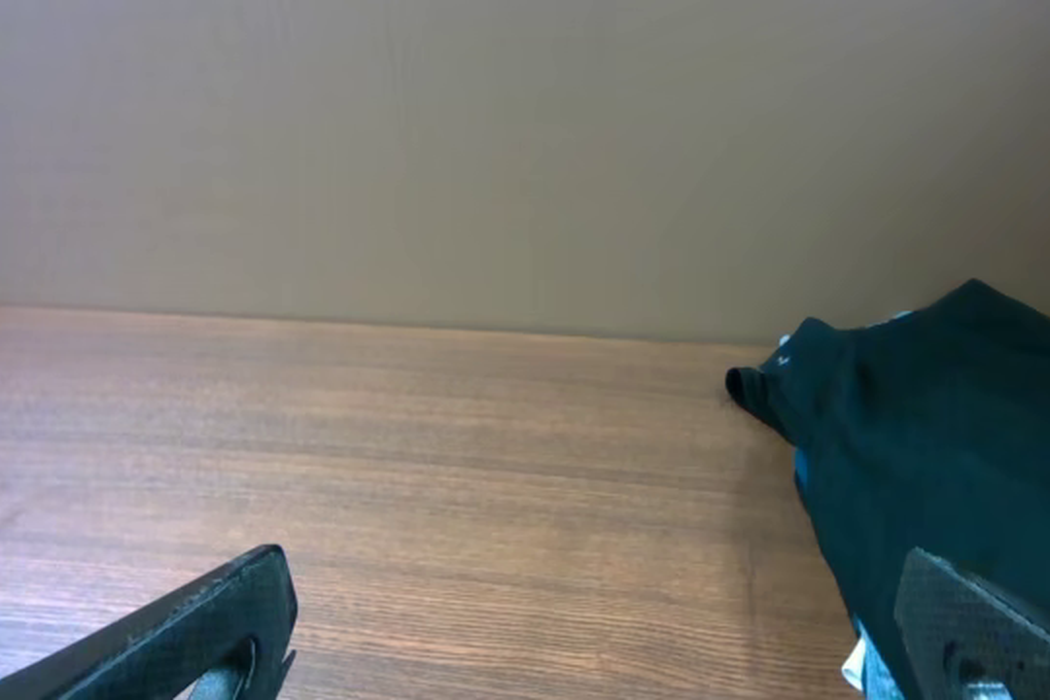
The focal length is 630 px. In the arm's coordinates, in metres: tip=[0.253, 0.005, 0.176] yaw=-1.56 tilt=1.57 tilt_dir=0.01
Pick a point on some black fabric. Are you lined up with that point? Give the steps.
Black fabric: at (905, 467)
Going straight down, the gripper lands: below the picture
Error right in the picture ≈ 0.177 m
Error up in the picture ≈ 0.235 m
Picture right, in the arm's axes = (cos(yaw), sin(yaw)) = (cos(-1.56), sin(-1.56)) = (0.011, -1.000)
Picture up, in the arm's axes = (-sin(yaw), cos(yaw)) = (1.000, 0.011)
Move = error right × picture right + error up × picture up = 0.177 × (0.011, -1.000) + 0.235 × (1.000, 0.011) = (0.237, -0.174) m
Goal = tip + move = (0.253, 0.005) + (0.237, -0.174) = (0.490, -0.169) m
Distance to move = √(0.237² + (-0.174)²) = 0.294 m
Lined up (within 0.02 m)? 0.294 ≥ 0.02, so no
